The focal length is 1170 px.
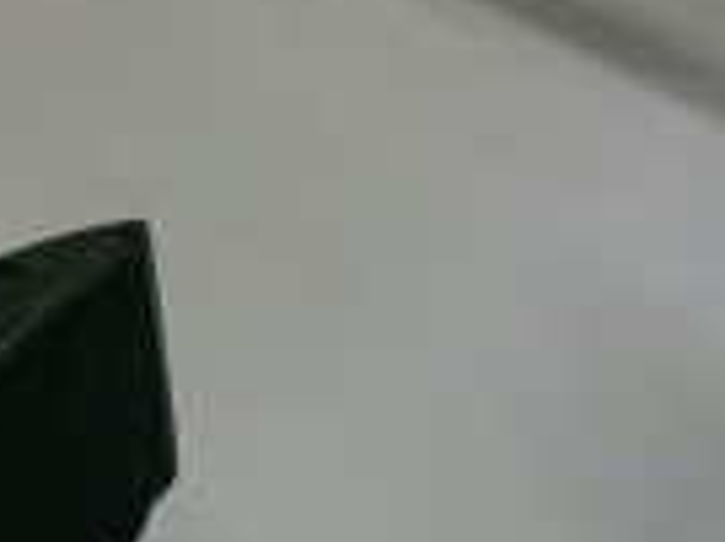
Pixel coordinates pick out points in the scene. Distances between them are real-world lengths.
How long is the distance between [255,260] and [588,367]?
59 mm

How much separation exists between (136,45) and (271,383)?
8.8 cm

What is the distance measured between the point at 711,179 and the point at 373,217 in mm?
52

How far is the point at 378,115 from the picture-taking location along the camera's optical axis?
0.194 meters

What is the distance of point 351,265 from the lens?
17.8 cm

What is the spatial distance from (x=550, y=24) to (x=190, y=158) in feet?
0.212

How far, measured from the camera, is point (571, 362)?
0.153m

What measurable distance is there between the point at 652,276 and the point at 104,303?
0.294 ft

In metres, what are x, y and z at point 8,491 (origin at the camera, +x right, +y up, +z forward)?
(-0.020, -0.013, 0.076)

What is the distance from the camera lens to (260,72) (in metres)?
0.212

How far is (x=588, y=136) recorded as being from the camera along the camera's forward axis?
0.570ft

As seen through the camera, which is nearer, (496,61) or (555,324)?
(555,324)

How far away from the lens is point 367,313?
0.562 ft

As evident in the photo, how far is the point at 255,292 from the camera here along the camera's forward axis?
182mm

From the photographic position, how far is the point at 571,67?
183 mm

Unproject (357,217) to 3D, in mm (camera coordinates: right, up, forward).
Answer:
(0, 8, 183)

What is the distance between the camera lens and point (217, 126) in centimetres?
20.8

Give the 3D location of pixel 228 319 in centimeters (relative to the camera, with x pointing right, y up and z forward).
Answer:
(-1.9, -0.7, 18.1)

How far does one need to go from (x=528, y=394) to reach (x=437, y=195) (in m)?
0.040
